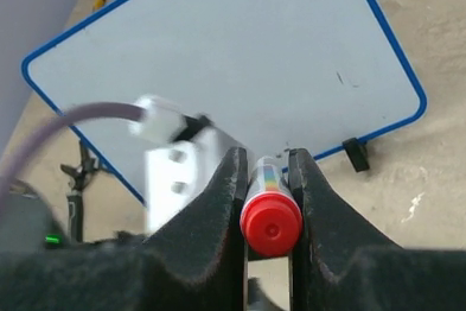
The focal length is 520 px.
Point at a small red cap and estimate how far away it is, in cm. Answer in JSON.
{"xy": [270, 215], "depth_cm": 8.4}
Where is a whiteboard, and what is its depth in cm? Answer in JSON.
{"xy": [249, 35], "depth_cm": 40.5}
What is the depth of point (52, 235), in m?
0.213
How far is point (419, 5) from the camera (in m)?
0.512
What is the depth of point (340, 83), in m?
0.420
